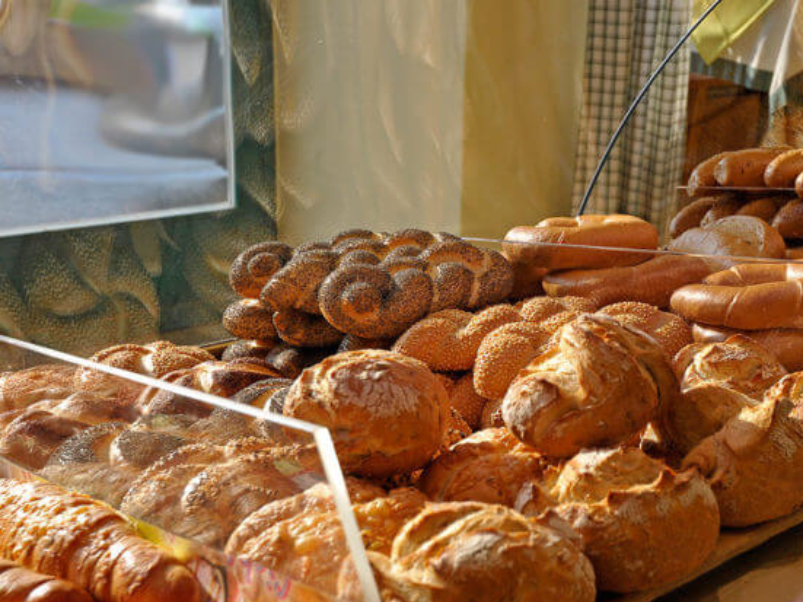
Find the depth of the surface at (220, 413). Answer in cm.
Roughly 64 centimetres.
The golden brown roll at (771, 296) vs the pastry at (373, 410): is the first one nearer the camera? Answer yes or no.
no
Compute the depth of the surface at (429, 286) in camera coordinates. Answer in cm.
Around 100 centimetres.
